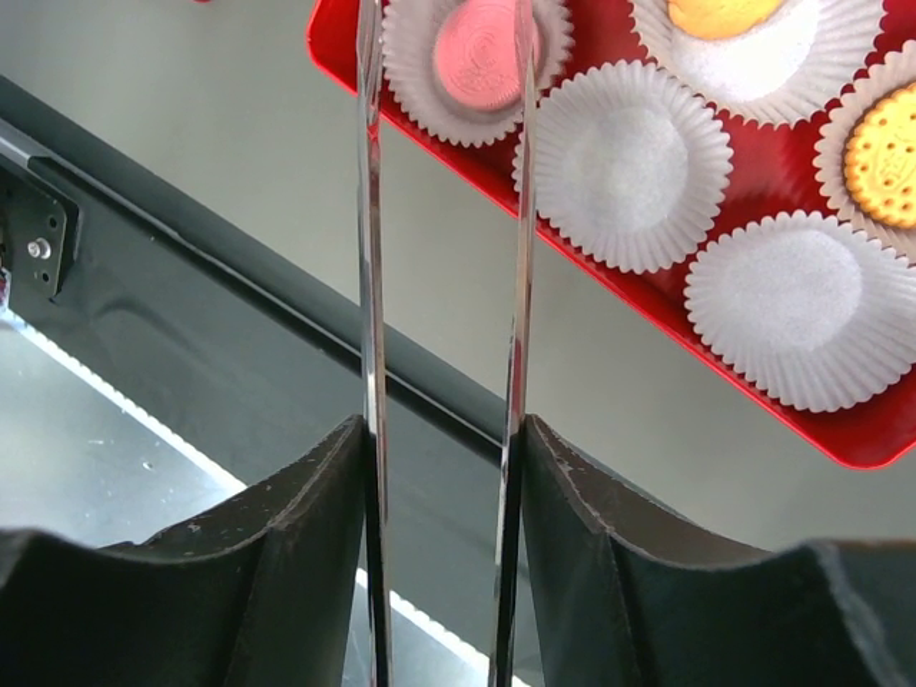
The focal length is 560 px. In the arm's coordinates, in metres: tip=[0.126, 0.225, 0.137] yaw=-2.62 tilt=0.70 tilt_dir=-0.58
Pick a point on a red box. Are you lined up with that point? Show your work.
Red box: pixel (866, 435)
Going straight down, the gripper lands at: (545, 325)
Gap right in the image ~ 0.121 m
Gap up in the image ~ -0.019 m
Image right, in the arm's axes = (cos(yaw), sin(yaw)) = (cos(-2.62), sin(-2.62)) = (-0.867, -0.498)
Image up, in the arm's axes = (-sin(yaw), cos(yaw)) = (0.498, -0.867)
Move = gap right * image right + gap up * image up = 0.121 * (-0.867, -0.498) + (-0.019) * (0.498, -0.867) = (-0.114, -0.044) m
Target = tip + move = (0.126, 0.225) + (-0.114, -0.044) = (0.012, 0.181) m
Distance to move = sqrt((-0.114)**2 + (-0.044)**2) = 0.122 m
Lined up (within 0.02 m)? 0.122 >= 0.02, so no
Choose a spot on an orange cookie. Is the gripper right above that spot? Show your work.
Orange cookie: pixel (879, 168)
Going straight down, the gripper lands at: (545, 325)
Gap right in the image ~ 0.117 m
Gap up in the image ~ 0.070 m
Image right, in the arm's axes = (cos(yaw), sin(yaw)) = (cos(-2.62), sin(-2.62)) = (-0.867, -0.498)
Image up, in the arm's axes = (-sin(yaw), cos(yaw)) = (0.498, -0.867)
Move = gap right * image right + gap up * image up = 0.117 * (-0.867, -0.498) + 0.070 * (0.498, -0.867) = (-0.067, -0.119) m
Target = tip + move = (0.126, 0.225) + (-0.067, -0.119) = (0.059, 0.106) m
Distance to move = sqrt((-0.067)**2 + (-0.119)**2) = 0.137 m
Lined up (within 0.02 m)? 0.137 >= 0.02, so no
